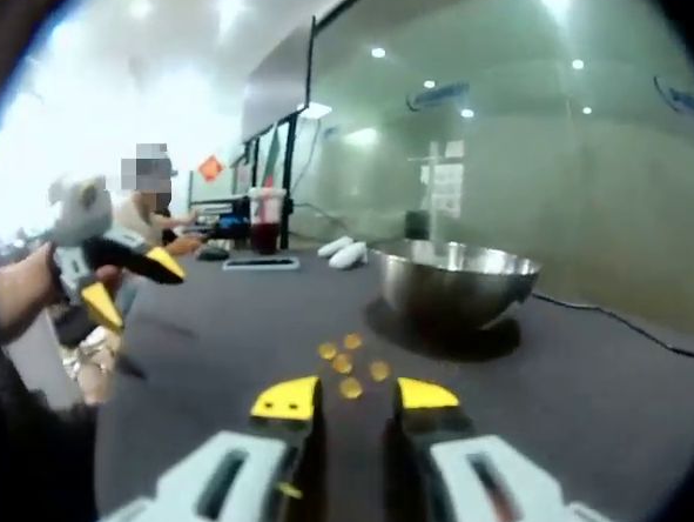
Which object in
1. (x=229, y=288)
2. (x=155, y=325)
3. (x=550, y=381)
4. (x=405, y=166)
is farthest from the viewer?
(x=405, y=166)

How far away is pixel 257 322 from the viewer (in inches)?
10.41

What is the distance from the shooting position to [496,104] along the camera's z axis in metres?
0.484

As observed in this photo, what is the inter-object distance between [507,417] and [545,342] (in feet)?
0.522

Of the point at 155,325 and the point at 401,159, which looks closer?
the point at 155,325

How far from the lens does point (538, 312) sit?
31.2 cm

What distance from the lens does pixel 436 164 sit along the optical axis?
2.278ft

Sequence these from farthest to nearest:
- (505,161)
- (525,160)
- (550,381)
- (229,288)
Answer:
(505,161) > (525,160) > (229,288) > (550,381)

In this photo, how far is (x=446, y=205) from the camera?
0.688 meters

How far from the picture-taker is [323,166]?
1.250 m

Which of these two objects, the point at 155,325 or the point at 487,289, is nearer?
the point at 487,289

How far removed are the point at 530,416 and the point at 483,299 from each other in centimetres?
10.4

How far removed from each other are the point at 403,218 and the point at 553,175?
528 mm

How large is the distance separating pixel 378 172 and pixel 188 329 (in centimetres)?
86.6

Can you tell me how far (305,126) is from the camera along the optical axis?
139.9cm

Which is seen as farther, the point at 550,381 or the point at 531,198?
the point at 531,198

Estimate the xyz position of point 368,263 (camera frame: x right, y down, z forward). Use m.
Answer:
(0.053, 0.007, 0.620)

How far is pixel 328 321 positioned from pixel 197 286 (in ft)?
0.813

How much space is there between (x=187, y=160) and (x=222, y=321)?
402.3 centimetres

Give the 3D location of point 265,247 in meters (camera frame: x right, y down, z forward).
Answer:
(-0.232, -0.039, 0.682)

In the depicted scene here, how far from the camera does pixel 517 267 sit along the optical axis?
0.256 meters

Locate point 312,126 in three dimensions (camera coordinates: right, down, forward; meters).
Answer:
(-0.210, -0.808, 1.323)

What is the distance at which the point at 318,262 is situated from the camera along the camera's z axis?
1.994 ft
